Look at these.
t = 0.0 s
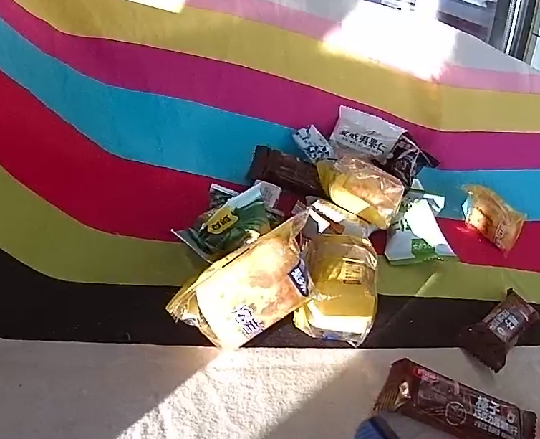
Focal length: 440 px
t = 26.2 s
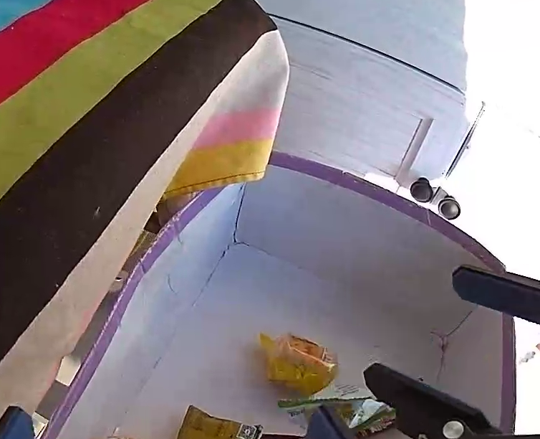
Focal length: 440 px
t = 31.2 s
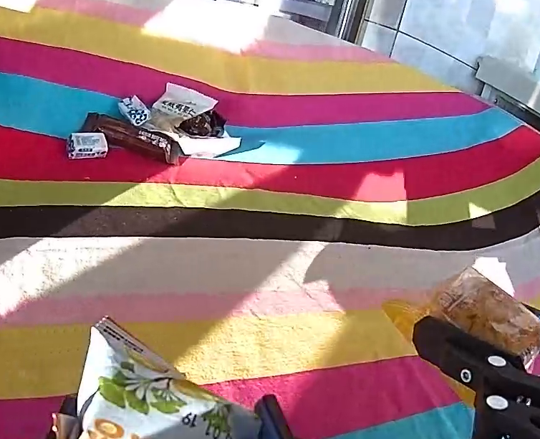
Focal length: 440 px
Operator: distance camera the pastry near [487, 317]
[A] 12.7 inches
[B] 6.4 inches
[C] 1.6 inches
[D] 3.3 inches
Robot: B
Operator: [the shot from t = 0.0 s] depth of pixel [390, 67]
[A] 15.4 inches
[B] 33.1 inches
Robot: A
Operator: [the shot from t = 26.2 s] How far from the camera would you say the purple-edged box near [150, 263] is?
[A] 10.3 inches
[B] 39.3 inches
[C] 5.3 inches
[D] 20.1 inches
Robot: A
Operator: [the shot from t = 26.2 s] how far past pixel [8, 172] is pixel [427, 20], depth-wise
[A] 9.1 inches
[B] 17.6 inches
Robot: A
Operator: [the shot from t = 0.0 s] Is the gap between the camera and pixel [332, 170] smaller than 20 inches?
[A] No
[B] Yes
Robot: B
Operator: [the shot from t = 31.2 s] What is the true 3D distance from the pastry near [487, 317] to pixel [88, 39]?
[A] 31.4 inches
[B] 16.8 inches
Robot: B
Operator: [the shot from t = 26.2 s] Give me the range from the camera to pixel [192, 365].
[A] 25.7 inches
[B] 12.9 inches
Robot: B
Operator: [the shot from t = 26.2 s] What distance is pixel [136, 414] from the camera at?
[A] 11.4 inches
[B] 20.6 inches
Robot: A
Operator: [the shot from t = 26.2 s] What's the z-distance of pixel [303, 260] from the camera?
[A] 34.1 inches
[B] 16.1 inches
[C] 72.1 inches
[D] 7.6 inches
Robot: B
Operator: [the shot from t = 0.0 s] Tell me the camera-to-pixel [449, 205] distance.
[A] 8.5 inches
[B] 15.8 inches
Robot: B
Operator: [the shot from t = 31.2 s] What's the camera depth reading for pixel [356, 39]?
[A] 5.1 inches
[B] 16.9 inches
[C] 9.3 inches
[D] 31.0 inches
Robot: D
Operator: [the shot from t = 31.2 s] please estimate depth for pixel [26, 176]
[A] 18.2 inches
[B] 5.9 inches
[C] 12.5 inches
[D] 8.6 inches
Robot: C
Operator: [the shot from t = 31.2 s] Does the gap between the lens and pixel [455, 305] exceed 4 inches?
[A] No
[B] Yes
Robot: B
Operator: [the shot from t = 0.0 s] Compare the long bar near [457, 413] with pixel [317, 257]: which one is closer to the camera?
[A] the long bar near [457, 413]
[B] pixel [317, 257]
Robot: A
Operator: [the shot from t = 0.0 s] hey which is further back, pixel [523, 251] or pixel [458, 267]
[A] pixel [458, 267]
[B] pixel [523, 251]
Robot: B
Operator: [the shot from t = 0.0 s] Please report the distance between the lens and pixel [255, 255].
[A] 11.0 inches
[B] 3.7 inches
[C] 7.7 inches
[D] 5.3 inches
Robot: C
